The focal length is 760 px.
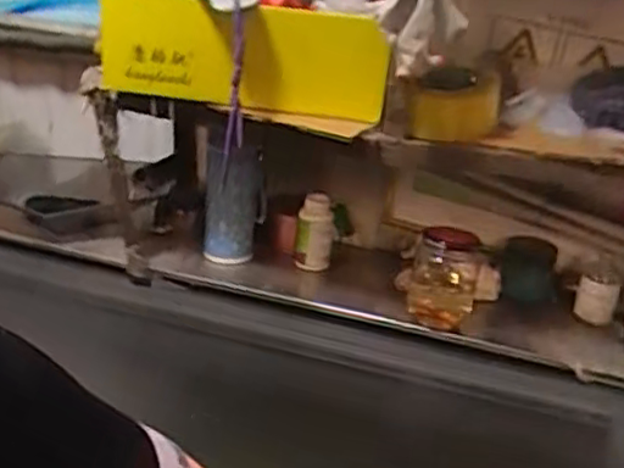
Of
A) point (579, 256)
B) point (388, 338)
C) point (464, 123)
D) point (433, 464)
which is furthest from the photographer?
point (579, 256)

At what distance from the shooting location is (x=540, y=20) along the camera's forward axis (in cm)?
98.9

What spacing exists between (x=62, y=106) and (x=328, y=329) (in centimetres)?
59.4

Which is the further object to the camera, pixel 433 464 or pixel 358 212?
pixel 358 212

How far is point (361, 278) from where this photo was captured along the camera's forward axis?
1.111m

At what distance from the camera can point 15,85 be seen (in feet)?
4.157

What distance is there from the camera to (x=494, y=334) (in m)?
0.999

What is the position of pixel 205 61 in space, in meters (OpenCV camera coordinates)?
(-0.113, -0.182, 0.807)

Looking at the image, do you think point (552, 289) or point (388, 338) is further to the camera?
point (552, 289)

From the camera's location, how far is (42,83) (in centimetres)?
124.7

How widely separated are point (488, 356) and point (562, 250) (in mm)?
268

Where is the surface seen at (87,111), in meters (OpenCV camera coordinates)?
(-0.357, -0.194, 1.214)

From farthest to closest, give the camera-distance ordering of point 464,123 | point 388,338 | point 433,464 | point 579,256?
1. point 579,256
2. point 388,338
3. point 464,123
4. point 433,464

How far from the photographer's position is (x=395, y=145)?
88.5 cm

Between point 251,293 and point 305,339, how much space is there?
0.110m

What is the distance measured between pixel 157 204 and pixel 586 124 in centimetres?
60.5

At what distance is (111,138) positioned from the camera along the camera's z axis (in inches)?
38.29

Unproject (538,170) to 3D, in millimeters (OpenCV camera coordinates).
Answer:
(261, -74, 880)

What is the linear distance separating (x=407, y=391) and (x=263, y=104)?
0.381 m

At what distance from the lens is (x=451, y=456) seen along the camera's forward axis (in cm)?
81.3

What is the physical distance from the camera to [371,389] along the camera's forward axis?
904 mm

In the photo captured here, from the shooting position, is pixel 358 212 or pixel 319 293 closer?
pixel 319 293

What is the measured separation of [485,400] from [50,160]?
2.700ft
